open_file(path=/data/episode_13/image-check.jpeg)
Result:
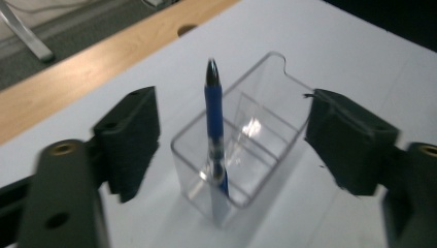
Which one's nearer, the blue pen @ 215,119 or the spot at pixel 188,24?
The blue pen @ 215,119

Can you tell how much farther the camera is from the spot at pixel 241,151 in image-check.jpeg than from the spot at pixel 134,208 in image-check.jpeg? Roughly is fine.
4 cm

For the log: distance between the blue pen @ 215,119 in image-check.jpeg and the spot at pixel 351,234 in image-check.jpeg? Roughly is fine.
18 cm

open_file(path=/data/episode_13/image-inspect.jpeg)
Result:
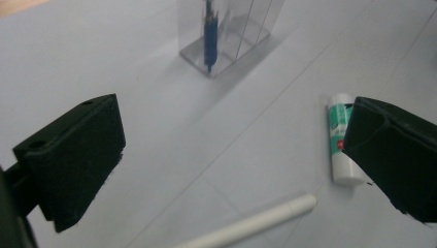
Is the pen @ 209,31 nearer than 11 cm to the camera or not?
No

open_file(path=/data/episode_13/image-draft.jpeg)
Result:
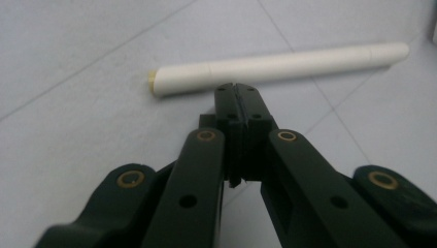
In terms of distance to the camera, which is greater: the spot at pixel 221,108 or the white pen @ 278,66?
The white pen @ 278,66

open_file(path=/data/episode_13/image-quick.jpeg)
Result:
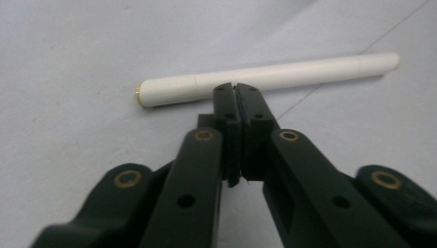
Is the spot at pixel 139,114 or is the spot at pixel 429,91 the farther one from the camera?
The spot at pixel 429,91

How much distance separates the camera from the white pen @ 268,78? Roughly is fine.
12 cm

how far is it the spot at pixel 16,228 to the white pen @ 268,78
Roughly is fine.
13 cm

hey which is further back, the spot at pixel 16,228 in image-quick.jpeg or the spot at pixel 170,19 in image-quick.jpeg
The spot at pixel 170,19 in image-quick.jpeg

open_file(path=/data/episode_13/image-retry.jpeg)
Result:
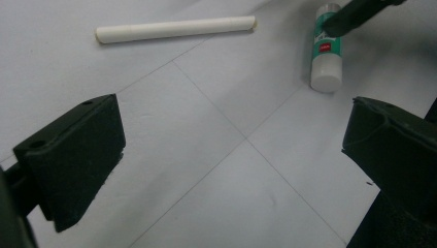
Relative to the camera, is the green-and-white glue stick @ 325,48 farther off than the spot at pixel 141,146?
Yes

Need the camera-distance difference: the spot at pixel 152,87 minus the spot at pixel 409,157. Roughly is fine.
12 cm

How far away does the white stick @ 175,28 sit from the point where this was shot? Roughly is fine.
20 cm

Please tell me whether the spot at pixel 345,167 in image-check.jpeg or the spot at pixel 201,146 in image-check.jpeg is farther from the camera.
The spot at pixel 201,146 in image-check.jpeg

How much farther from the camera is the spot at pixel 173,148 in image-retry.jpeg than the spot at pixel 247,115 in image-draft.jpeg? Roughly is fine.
8 cm

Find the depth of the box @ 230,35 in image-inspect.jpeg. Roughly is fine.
22 cm

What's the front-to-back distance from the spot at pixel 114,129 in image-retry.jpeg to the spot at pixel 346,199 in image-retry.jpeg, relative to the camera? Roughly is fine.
9 cm

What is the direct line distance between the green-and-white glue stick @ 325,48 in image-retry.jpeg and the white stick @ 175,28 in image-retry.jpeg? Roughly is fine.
14 cm

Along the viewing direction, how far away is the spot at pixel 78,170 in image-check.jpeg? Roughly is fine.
6 cm

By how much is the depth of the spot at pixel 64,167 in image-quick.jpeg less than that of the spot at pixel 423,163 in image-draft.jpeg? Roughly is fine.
4 cm

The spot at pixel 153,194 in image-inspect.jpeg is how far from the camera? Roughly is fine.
19 cm

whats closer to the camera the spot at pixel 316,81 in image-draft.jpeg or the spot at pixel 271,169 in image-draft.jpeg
The spot at pixel 271,169 in image-draft.jpeg

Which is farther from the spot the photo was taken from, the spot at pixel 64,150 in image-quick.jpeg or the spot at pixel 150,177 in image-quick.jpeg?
The spot at pixel 64,150 in image-quick.jpeg

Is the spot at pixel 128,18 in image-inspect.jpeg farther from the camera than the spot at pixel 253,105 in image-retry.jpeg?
Yes

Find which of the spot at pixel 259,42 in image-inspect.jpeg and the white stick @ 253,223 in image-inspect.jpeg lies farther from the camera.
The spot at pixel 259,42 in image-inspect.jpeg

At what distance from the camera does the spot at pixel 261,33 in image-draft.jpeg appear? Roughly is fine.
12 cm

